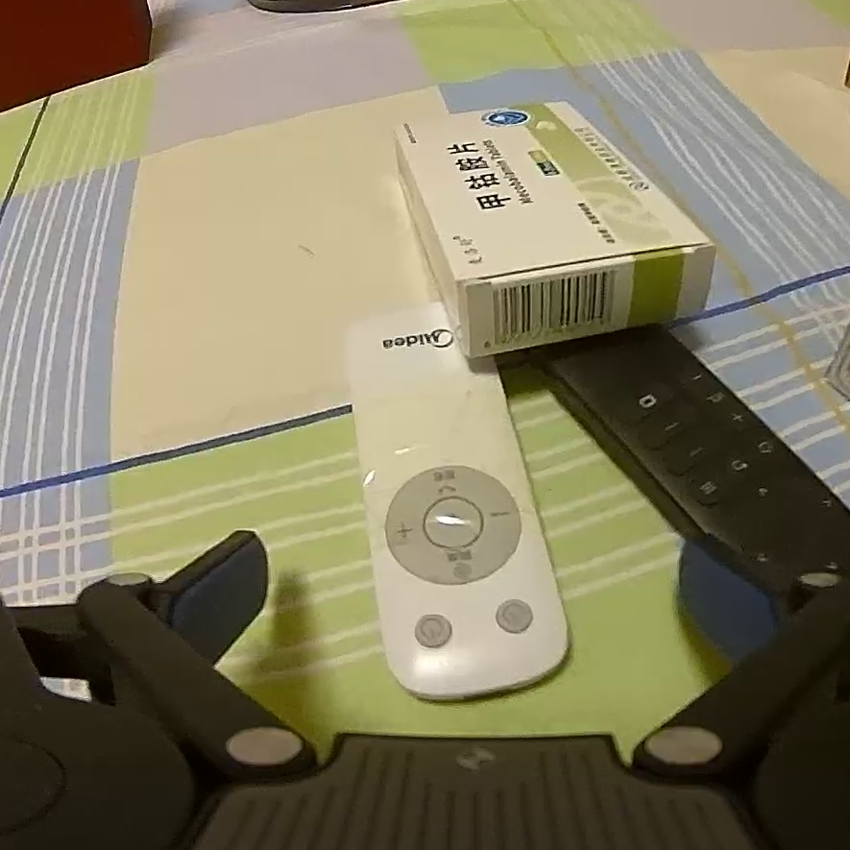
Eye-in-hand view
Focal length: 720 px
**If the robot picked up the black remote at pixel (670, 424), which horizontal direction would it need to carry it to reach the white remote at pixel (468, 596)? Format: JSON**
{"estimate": "left"}

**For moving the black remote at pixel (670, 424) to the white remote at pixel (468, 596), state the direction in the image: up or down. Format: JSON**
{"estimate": "down"}

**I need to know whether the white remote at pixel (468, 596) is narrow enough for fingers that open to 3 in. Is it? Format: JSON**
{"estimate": true}

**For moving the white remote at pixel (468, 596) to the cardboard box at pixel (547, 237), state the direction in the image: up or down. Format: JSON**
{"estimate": "up"}

